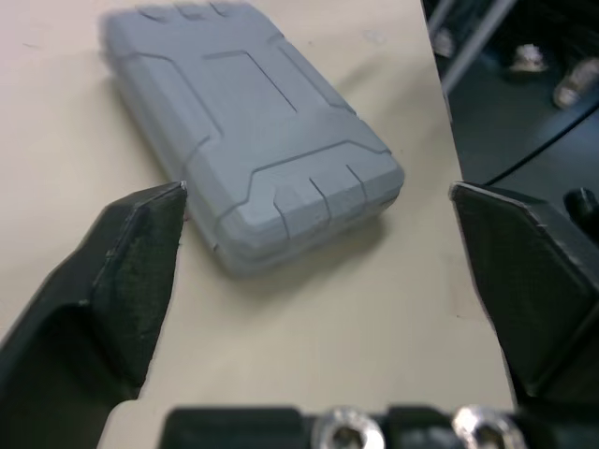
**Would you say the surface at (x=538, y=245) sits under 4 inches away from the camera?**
Yes.

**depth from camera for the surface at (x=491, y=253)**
3.1 inches.

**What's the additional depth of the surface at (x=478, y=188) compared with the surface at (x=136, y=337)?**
0.9 inches.

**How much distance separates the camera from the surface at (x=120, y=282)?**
2.4 inches.

